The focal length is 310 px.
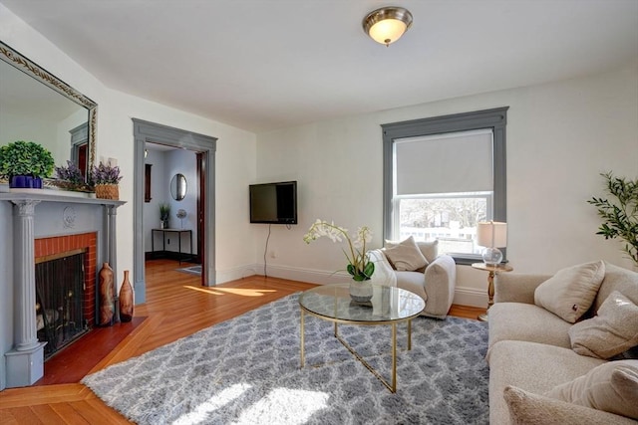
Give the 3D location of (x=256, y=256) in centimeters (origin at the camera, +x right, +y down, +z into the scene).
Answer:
(-111, 78, 549)

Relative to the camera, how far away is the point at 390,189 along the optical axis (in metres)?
4.18

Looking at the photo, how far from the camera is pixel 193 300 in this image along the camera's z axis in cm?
389

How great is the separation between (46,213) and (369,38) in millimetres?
2782

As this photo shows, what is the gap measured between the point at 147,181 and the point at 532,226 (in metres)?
7.23

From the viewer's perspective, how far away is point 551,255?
10.8 feet

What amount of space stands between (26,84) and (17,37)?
31 cm

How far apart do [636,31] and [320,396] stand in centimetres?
353

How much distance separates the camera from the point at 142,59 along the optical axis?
2762mm

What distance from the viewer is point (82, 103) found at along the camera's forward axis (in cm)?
287

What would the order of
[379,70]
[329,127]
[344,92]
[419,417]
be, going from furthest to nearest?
[329,127] > [344,92] > [379,70] > [419,417]

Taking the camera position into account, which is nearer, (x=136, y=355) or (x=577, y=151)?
(x=136, y=355)

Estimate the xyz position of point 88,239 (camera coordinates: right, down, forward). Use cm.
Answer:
(-209, 24, 279)

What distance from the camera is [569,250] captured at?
3.22 meters

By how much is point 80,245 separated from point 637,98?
5325mm

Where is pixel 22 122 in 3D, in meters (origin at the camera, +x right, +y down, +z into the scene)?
(-2.05, -0.62, 2.13)

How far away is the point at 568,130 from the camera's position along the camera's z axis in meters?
3.23

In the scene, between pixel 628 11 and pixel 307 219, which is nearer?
pixel 628 11

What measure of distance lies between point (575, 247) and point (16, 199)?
4739mm

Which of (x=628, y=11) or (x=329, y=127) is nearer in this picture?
(x=628, y=11)

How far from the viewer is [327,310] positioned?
7.06 feet

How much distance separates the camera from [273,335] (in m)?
2.75

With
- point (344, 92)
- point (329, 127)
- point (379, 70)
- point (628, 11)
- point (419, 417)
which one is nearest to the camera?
point (419, 417)
